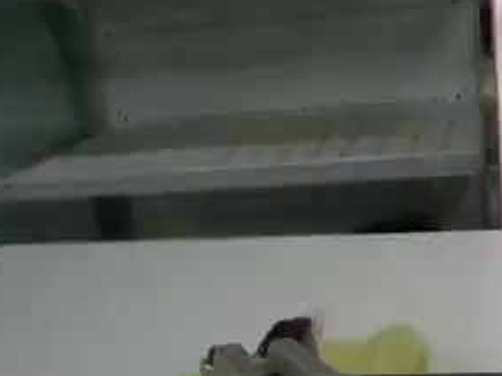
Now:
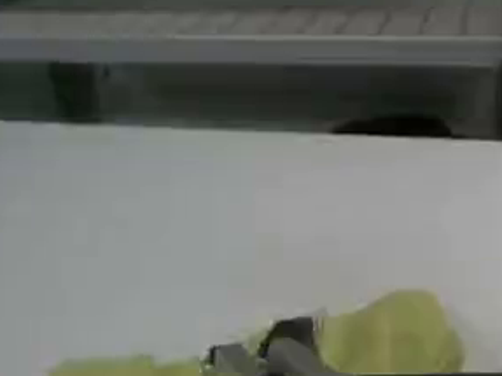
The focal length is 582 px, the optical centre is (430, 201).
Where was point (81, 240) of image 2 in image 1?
[173, 315]
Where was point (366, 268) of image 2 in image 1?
[367, 318]
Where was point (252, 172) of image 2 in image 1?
[285, 264]
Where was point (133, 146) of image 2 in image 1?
[197, 252]
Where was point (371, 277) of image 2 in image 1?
[370, 323]
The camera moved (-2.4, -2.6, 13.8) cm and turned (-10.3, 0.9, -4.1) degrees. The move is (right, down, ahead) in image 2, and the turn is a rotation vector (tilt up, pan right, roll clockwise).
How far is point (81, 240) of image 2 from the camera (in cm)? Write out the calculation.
Same point in image 1: (173, 315)
Lens distortion: small
Corrected for the turn = (173, 315) rotated by (10.3, -0.9, 4.1) degrees = (162, 191)
Disparity in x = 162 - 81 = 81 px
Pixels from centre = 162 - 430 = -268 px
Depth = (focal length · move right - pixels from centre · move ahead) / disparity = (582 · (-2.4) - (-268) · 13.8) / 81 = (-1396.8 - (-3698.4)) / 81 = 2301.6 / 81 = 28.4 cm
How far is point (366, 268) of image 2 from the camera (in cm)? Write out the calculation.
Same point in image 1: (367, 318)
Lens distortion: small
Corrected for the turn = (367, 318) rotated by (10.3, -0.9, 4.1) degrees = (355, 207)
Disparity in y = 207 - 268 = -61 px
Pixels from centre = 207 - 201 = 6 px
Depth = (focal length · move down - pixels from centre · move ahead) / disparity = (582 · (-2.6) - 6 · 13.8) / (-61) = (-1513.2 - 82.8) / (-61) = -1596 / (-61) = 26.2 cm
